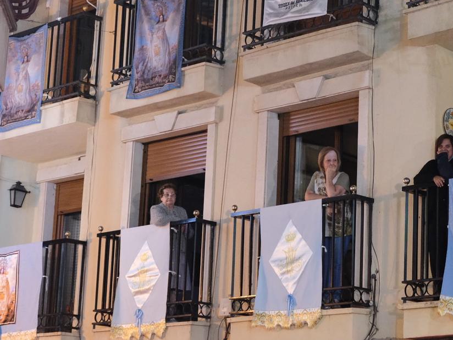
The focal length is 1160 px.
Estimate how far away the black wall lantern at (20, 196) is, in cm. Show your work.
Opposite edges: (19, 181), (19, 208)
Physical size: about 40.1 cm
Size in pixels = 208 - 181 = 27 px
Depth = focal length * physical size / size in pixels = 1160 * 40.1 / 27 = 1722.8 cm
